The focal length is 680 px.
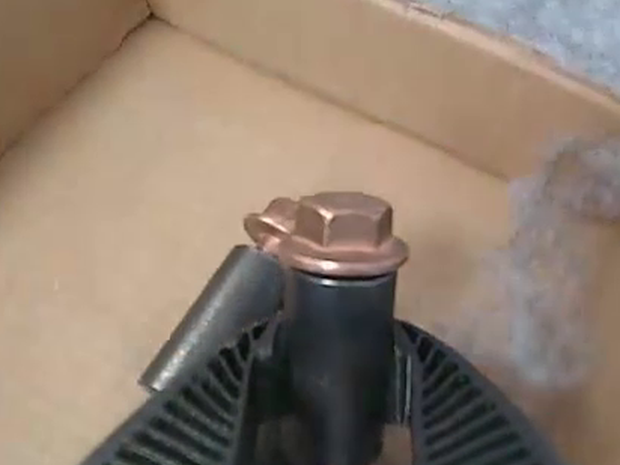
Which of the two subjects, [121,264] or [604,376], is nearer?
[604,376]

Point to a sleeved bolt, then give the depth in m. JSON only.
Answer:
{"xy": [330, 235], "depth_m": 0.103}

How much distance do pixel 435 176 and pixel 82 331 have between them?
0.304 feet

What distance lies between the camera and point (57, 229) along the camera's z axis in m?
0.167

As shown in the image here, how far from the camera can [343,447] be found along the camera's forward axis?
0.110 m

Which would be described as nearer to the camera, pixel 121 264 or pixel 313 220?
pixel 313 220

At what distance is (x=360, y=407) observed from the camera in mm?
110

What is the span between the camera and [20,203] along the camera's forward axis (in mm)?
169

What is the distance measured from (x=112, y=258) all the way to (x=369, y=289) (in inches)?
3.21

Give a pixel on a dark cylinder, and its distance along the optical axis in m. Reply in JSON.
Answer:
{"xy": [205, 321], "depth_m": 0.143}

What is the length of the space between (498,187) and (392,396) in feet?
0.269

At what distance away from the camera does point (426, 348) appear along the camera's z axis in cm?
11.5

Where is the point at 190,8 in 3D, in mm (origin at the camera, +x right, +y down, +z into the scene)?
(-32, -61, 186)

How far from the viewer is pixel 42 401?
0.492 ft

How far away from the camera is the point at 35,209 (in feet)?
0.554

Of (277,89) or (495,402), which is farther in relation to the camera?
(277,89)

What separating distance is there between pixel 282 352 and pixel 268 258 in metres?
0.037

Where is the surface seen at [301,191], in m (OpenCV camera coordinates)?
(-0.002, -0.010, 0.174)

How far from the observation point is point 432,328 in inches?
6.20
